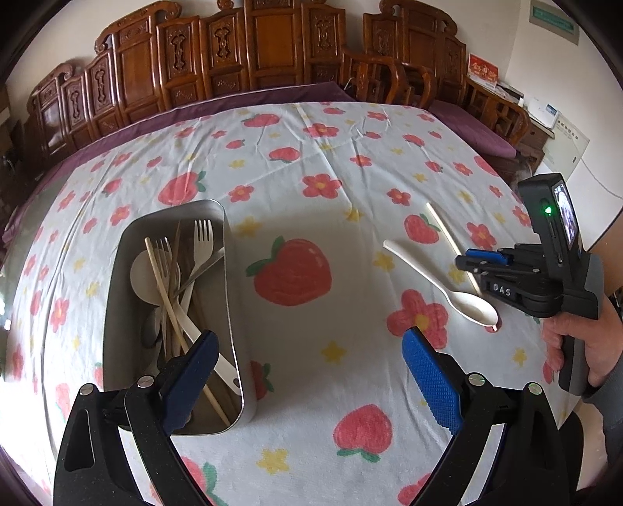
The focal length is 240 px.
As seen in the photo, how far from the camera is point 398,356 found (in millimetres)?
195

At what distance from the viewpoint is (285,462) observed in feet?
0.47

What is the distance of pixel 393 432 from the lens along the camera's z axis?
0.516 feet

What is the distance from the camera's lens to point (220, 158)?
353 millimetres

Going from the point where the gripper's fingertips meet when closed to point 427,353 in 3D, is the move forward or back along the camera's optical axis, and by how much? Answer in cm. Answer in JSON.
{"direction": "back", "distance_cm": 4.4}

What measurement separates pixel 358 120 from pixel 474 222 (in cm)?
33.1

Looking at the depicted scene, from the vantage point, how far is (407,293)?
0.23 metres

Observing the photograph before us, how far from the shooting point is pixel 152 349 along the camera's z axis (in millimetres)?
185

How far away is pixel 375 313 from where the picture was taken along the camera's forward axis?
21.8cm

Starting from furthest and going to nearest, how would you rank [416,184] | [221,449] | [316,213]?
[416,184], [316,213], [221,449]

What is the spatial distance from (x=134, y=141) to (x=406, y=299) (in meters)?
0.68

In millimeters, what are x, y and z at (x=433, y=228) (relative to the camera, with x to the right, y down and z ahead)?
(160, -47, 281)

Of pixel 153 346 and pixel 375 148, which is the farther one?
pixel 375 148

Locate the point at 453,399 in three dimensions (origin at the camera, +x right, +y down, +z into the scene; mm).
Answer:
(48, 46, 61)

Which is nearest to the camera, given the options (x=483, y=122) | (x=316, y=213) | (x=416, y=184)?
(x=316, y=213)

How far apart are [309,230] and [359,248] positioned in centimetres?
6.0

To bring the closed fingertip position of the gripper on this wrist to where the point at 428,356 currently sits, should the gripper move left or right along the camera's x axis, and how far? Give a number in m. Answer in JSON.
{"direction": "right", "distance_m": 0.048}

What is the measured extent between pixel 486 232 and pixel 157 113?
1355 millimetres

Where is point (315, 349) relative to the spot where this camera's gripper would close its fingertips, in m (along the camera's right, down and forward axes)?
(0.004, 0.038, 0.068)

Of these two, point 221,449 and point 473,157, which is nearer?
point 221,449

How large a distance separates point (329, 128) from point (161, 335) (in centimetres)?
44.6

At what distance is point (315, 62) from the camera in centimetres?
84.8

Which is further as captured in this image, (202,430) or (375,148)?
(375,148)

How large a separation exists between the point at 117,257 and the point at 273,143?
311 millimetres

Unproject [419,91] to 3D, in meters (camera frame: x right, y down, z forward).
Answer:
(0.428, -0.682, 0.687)

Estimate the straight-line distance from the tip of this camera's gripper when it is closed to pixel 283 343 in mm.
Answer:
81

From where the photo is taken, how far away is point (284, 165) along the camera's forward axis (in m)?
0.34
